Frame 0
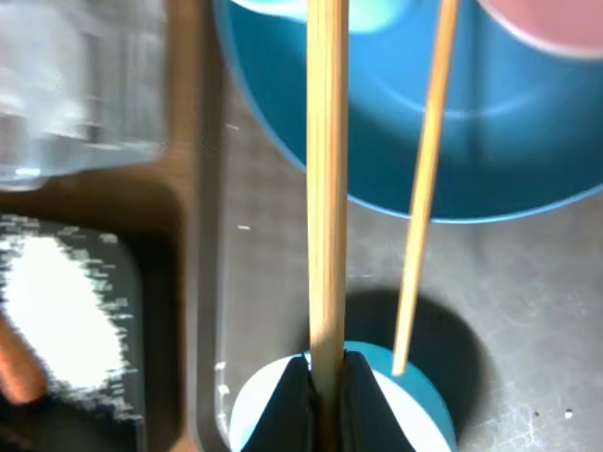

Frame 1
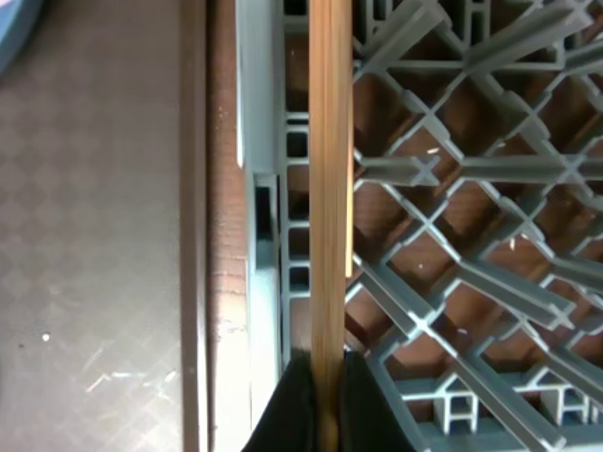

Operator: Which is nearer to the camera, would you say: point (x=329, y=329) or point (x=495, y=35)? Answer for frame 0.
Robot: point (x=329, y=329)
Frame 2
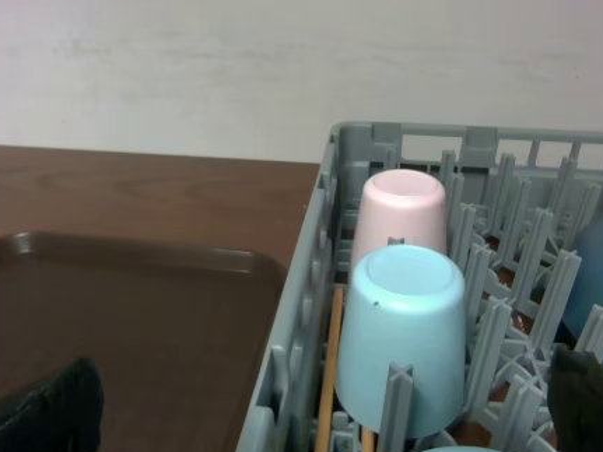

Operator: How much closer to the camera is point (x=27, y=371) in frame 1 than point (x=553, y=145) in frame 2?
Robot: 24.8 cm
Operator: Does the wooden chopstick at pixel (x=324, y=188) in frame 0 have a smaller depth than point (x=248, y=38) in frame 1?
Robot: yes
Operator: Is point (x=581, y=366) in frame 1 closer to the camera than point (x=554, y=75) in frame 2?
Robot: yes
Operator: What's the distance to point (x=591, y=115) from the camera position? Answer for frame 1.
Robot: 24.3 cm
